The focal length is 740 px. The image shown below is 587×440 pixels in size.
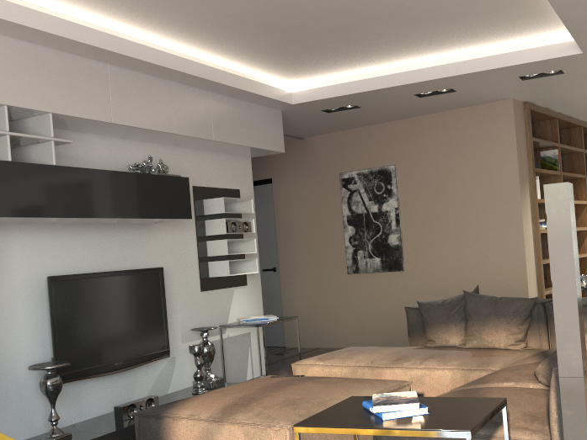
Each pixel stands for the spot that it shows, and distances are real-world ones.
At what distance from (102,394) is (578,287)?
13.1 feet

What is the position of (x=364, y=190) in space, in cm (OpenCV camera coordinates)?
(80, -33, 831)

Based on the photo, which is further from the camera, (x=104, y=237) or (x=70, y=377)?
(x=104, y=237)

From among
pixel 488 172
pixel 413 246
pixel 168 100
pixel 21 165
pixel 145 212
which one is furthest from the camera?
pixel 413 246

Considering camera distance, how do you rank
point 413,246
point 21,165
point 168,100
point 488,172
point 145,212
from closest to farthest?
point 21,165, point 145,212, point 168,100, point 488,172, point 413,246

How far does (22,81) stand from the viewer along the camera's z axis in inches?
177

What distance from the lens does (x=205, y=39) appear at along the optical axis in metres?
5.35

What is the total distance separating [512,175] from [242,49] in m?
3.11

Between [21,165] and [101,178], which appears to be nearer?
[21,165]

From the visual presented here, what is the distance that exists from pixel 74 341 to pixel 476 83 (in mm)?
3925

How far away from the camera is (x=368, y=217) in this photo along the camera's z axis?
27.2ft

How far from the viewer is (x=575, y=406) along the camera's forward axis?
6.94ft

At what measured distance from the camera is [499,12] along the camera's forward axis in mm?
5085

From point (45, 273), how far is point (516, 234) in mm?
4424

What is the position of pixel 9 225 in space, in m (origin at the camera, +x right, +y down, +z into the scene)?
(-1.75, 0.04, 4.79)

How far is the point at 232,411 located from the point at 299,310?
544 centimetres

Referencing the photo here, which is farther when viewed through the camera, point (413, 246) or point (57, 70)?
point (413, 246)

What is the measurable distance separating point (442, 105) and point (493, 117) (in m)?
0.53

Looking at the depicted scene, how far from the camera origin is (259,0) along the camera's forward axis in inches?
182

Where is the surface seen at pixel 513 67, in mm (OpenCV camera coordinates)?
(1787, -1240, 5934)

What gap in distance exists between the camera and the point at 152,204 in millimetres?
5386

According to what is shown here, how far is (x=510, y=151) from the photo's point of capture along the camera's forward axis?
7.23 meters

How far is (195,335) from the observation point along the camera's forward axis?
628 centimetres
